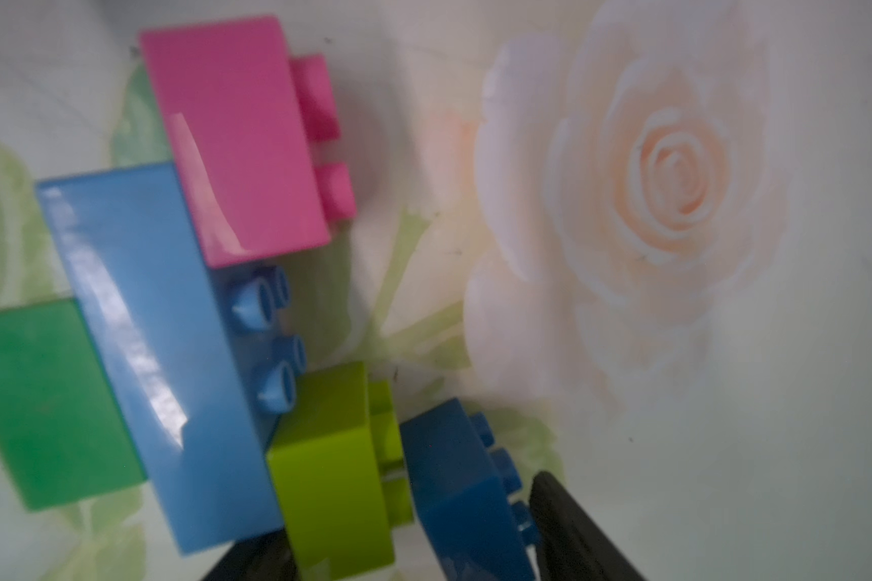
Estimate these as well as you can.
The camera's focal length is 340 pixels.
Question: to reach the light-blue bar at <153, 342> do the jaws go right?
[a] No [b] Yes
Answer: a

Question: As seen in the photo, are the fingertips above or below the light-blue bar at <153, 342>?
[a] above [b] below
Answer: b

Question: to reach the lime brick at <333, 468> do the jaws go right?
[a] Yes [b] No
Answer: b

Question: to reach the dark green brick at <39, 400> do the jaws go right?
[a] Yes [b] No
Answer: b

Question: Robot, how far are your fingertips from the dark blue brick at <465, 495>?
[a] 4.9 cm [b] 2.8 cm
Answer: b

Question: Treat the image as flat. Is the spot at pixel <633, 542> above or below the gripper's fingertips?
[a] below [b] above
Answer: a

